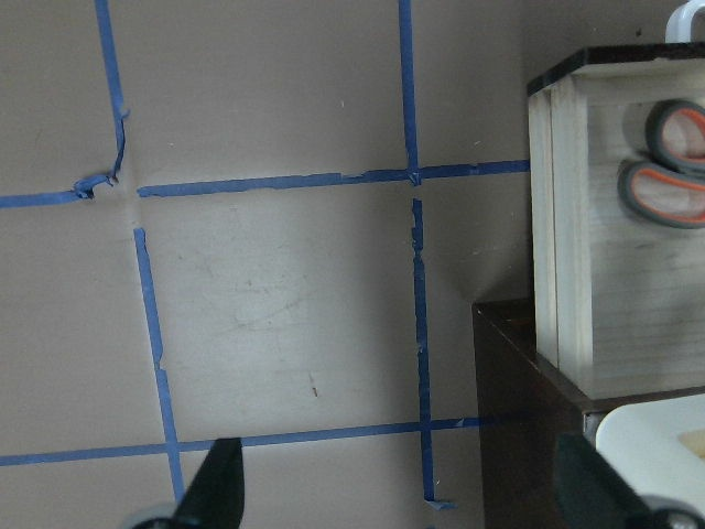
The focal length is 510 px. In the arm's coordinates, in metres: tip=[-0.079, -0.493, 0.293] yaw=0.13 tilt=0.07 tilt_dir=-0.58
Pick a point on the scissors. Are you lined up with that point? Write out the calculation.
Scissors: pixel (664, 192)
Spot straight below the gripper: (353, 277)
Error right in the image ≈ 0.203 m
Error up in the image ≈ 0.073 m
Image right, in the arm's axes = (cos(yaw), sin(yaw)) = (cos(0.13), sin(0.13)) = (0.992, 0.130)
Image up, in the arm's axes = (-sin(yaw), cos(yaw)) = (-0.130, 0.992)
Move = error right × image right + error up × image up = 0.203 × (0.992, 0.130) + 0.073 × (-0.130, 0.992) = (0.192, 0.099) m
New position = tip + move = (-0.079, -0.493) + (0.192, 0.099) = (0.113, -0.394) m
Distance to move = √(0.192² + 0.099²) = 0.216 m
Lined up (within 0.02 m)? 0.216 ≥ 0.02, so no
